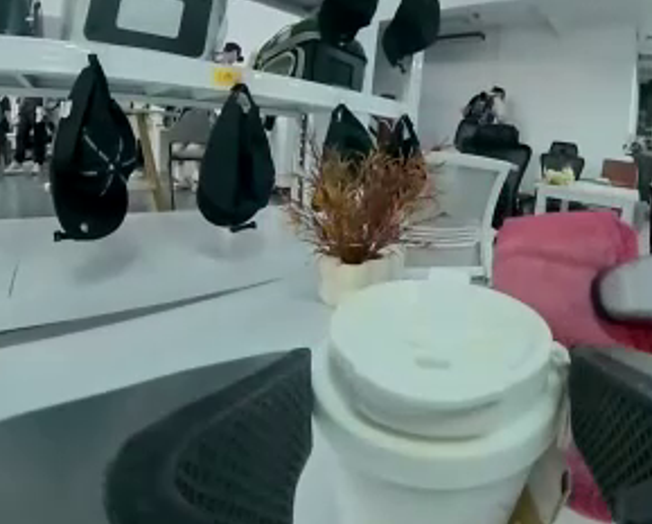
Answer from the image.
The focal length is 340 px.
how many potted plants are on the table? there is one potted plant on the table.
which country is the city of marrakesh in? morocco
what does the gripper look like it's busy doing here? gripping a white lidded container
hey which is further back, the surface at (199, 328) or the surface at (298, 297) surface at (298, 297)
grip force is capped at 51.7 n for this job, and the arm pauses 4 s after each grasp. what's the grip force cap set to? 51.7 n
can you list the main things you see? white lidded container, potted plant, black caps, shelf, chairs, pink fabric
